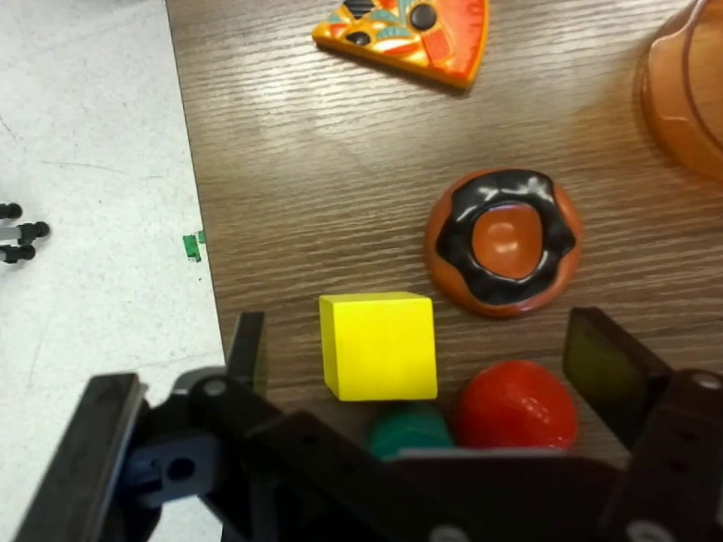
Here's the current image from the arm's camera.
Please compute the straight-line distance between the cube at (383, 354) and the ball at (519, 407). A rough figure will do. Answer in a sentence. The straight-line distance between the cube at (383, 354) and the ball at (519, 407) is 54 millimetres.
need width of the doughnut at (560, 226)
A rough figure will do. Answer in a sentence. To grasp the doughnut at (560, 226), the gripper must open about 58 millimetres.
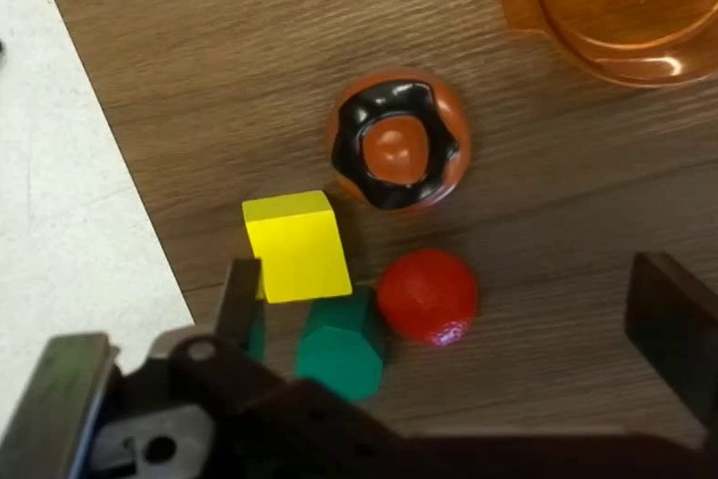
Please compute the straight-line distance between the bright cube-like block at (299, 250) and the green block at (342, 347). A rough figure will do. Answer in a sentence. The straight-line distance between the bright cube-like block at (299, 250) and the green block at (342, 347) is 45 millimetres.
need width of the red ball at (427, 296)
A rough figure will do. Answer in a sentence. To grasp the red ball at (427, 296), the gripper must open about 43 millimetres.
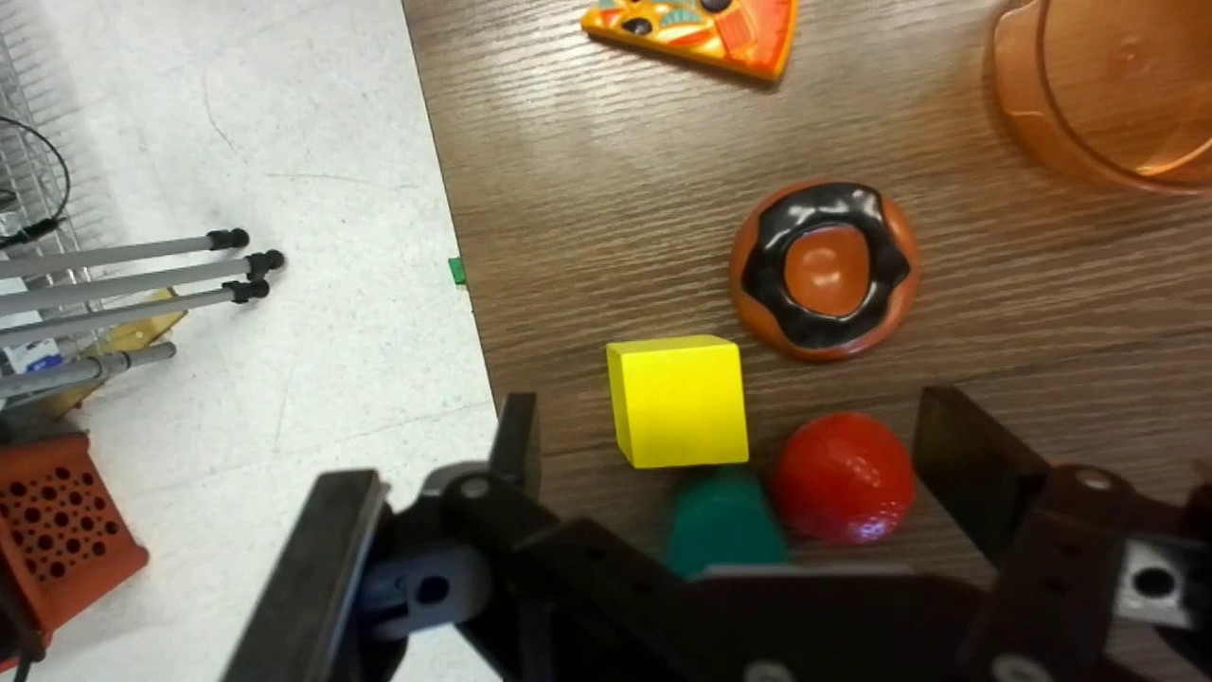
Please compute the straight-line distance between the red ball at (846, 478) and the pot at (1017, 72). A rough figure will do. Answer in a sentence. The straight-line distance between the red ball at (846, 478) and the pot at (1017, 72) is 125 millimetres.
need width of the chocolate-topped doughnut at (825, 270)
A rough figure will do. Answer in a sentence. To grasp the chocolate-topped doughnut at (825, 270), the gripper must open about 58 millimetres.
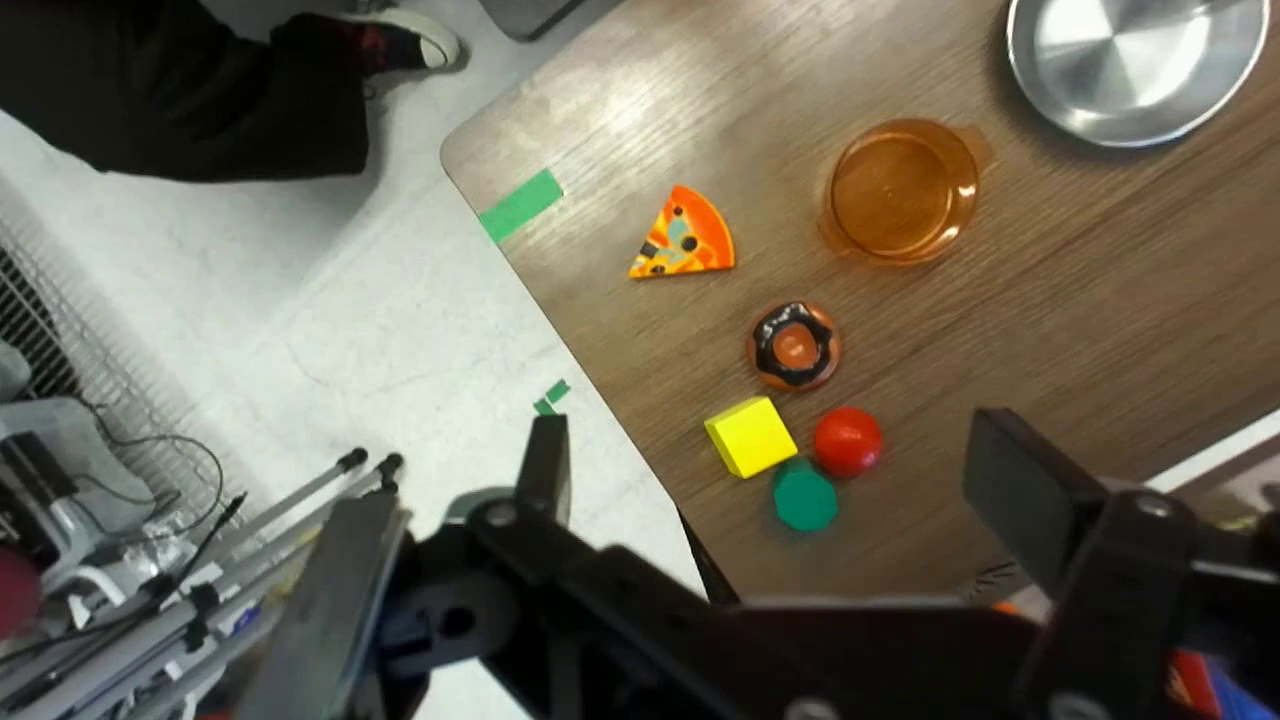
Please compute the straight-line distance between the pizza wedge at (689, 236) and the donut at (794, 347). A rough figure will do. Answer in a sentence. The straight-line distance between the pizza wedge at (689, 236) and the donut at (794, 347) is 98 millimetres.
